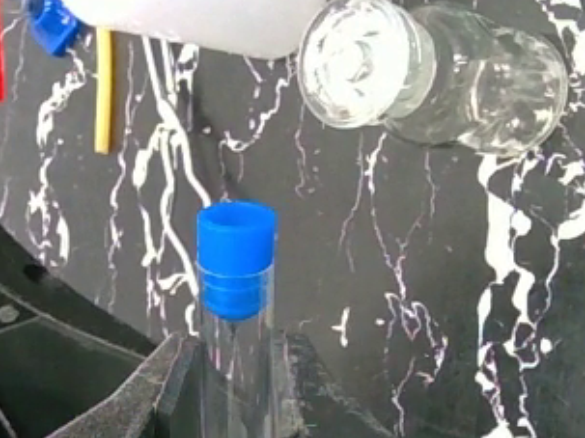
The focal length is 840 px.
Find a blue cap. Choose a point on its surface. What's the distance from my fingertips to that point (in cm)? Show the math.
Where the fingertips would meet: at (231, 353), depth ~ 14.9 cm
Blue cap: at (236, 226), depth ~ 13.4 cm
Ahead = object depth - fingertip depth = 13.4 - 14.9 = -1.5 cm
Right of the fingertips ~ 0.2 cm
Down from the fingertips ~ -2.2 cm
Straight-line distance = sqrt(ahead**2 + right**2 + down**2) = sqrt((-1.5)**2 + 0.2**2 + (-2.2)**2) = 2.7 cm
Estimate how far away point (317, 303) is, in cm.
36.4
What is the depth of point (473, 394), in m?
0.309
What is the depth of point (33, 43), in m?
0.531
